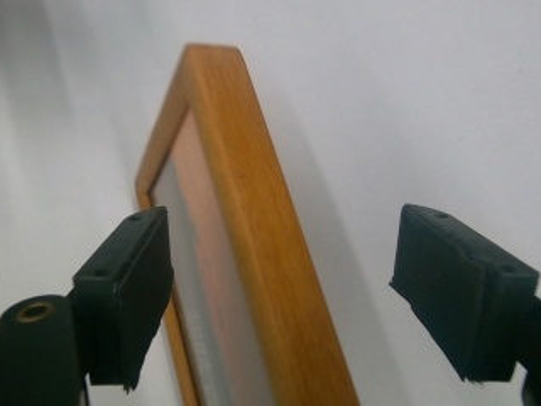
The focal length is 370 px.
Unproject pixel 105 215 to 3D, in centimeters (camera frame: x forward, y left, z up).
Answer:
(22.2, 10.2, -0.8)

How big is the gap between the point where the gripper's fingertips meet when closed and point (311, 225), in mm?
118

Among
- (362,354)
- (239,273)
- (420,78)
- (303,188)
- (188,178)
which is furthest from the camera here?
(420,78)

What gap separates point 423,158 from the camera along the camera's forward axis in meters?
0.244

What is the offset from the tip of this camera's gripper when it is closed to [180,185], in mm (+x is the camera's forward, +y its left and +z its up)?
(47, 43, 14)

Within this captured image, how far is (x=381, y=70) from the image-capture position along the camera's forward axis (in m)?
0.260

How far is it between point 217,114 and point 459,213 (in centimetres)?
18.1

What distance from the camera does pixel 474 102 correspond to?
0.845ft

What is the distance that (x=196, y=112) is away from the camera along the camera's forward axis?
126 mm

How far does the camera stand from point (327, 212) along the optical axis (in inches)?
9.09

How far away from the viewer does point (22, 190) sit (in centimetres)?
22.3

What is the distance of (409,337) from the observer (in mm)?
214

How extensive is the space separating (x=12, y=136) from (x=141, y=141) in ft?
0.278

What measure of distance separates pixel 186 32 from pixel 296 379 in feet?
0.797

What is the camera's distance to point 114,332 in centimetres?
6.4

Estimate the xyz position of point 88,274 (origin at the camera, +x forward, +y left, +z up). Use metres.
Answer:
(0.063, 0.032, -0.013)

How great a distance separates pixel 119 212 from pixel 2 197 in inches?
2.95

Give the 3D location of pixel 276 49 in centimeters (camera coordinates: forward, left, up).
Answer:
(26.0, -0.4, 10.8)

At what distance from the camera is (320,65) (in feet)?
0.849

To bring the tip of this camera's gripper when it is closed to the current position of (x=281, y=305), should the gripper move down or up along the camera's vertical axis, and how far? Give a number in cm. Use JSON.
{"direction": "down", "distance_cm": 2.2}

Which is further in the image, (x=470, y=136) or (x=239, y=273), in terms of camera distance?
(x=470, y=136)

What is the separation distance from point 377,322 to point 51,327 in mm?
192

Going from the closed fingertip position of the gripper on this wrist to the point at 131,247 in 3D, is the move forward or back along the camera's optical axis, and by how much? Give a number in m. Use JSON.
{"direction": "back", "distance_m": 0.040}

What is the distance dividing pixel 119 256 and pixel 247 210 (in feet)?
0.154

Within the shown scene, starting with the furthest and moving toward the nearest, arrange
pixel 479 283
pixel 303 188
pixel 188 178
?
pixel 303 188 > pixel 188 178 > pixel 479 283

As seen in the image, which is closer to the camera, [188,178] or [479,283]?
[479,283]
